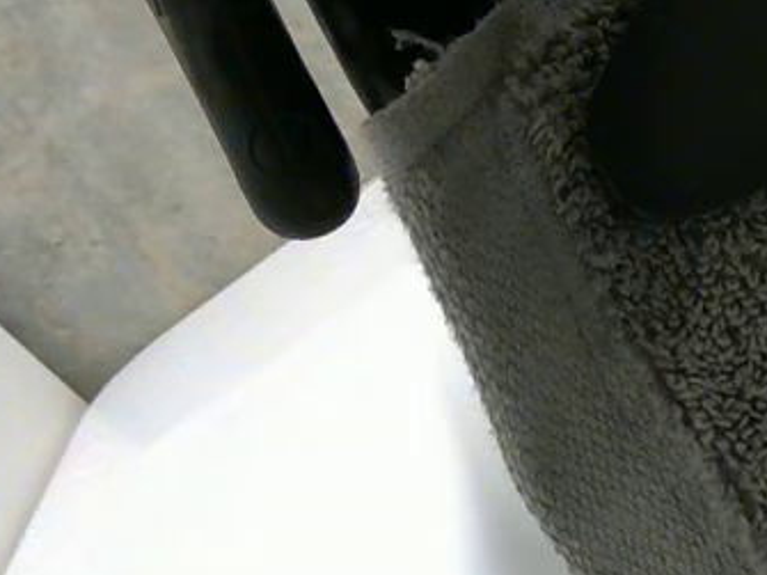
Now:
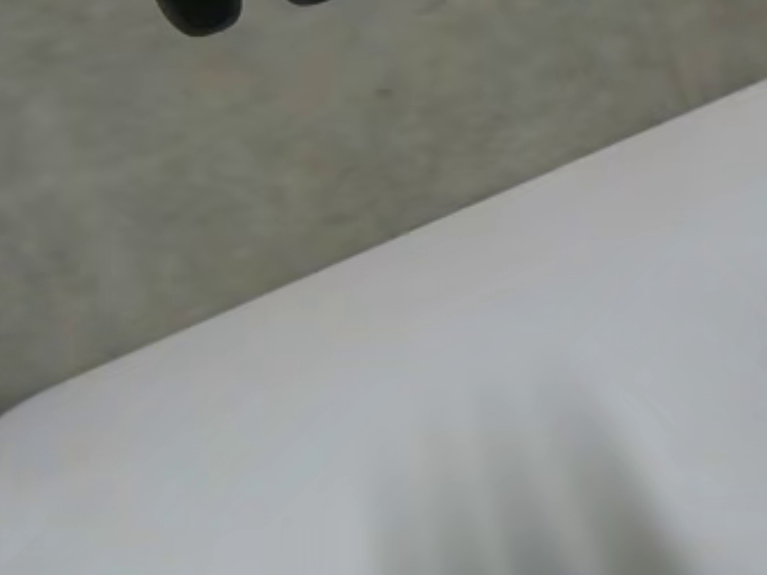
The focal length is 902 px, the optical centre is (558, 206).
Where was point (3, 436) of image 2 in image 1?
[121, 394]
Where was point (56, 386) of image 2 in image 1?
[165, 332]
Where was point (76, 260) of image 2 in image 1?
[152, 180]
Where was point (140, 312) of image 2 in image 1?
[239, 228]
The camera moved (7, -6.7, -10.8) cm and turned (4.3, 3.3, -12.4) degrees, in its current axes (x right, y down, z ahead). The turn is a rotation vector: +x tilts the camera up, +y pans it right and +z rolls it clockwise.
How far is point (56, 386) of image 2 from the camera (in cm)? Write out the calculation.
Same point in image 1: (165, 332)
Lens distortion: small
With the camera's turn undone = (165, 332) rotated by (-4.3, -3.3, 12.4) degrees = (71, 309)
Parallax in y = 309 - 386 = -77 px
Pixels from centre = 309 - 206 = 103 px
Depth = (focal length · move down - pixels from centre · move ahead) / parallax = (902 · (-6.7) - 103 · (-10.8)) / (-77) = (-6043.4 - (-1112.4)) / (-77) = -4931 / (-77) = 64.0 cm
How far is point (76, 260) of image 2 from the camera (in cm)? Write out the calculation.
Same point in image 1: (152, 180)
Lens distortion: small
With the camera's turn undone = (152, 180) rotated by (-4.3, -3.3, 12.4) degrees = (98, 153)
Parallax in y = 153 - 260 = -107 px
Pixels from centre = 153 - 206 = -53 px
Depth = (focal length · move down - pixels from centre · move ahead) / parallax = (902 · (-6.7) - (-53) · (-10.8)) / (-107) = (-6043.4 - 572.4) / (-107) = -6615.8 / (-107) = 61.8 cm
